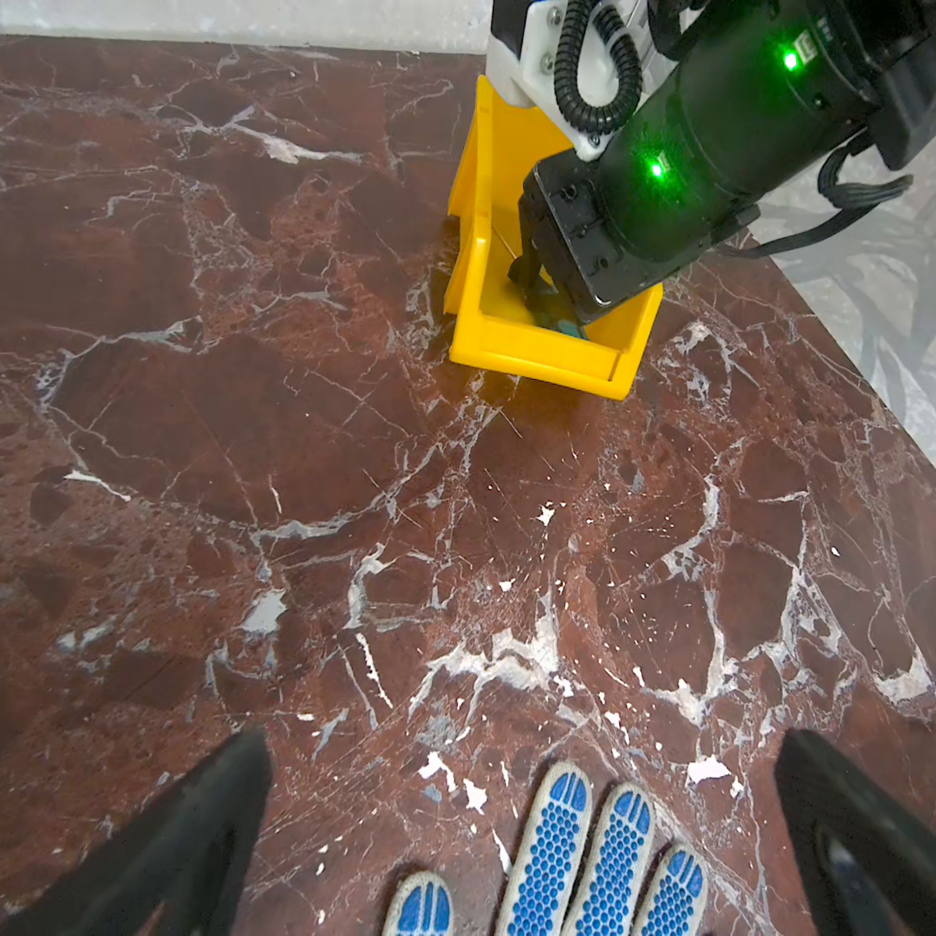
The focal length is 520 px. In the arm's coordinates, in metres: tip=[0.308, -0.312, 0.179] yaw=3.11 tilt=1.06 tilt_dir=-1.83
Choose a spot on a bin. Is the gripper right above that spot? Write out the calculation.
Bin: at (537, 349)
Spot straight below the gripper: (378, 783)
Error right in the image ≈ 0.054 m
Error up in the image ≈ 0.207 m
Image right, in the arm's axes = (cos(yaw), sin(yaw)) = (cos(3.11), sin(3.11)) = (-1.000, 0.032)
Image up, in the arm's axes = (-sin(yaw), cos(yaw)) = (-0.032, -1.000)
Move = error right × image right + error up × image up = 0.054 × (-1.000, 0.032) + 0.207 × (-0.032, -1.000) = (-0.061, -0.205) m
Target = tip + move = (0.308, -0.312) + (-0.061, -0.205) = (0.247, -0.517) m
Length of the move = √((-0.061)² + (-0.205)²) = 0.214 m
Lined up (within 0.02 m)? 0.214 ≥ 0.02, so no
